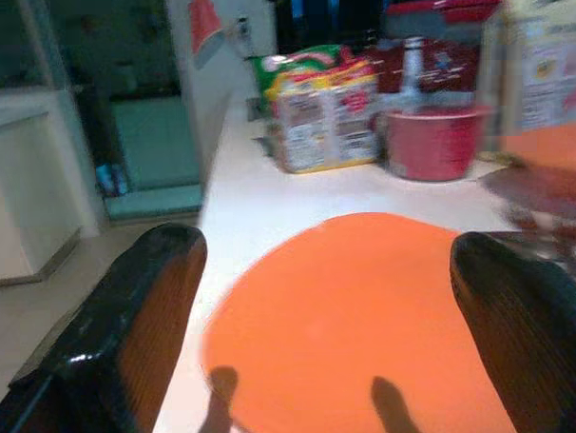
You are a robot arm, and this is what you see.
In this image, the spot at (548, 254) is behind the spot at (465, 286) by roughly 8 inches.
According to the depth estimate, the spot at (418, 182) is 19 inches from the camera.
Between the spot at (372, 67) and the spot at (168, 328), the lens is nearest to the spot at (168, 328).
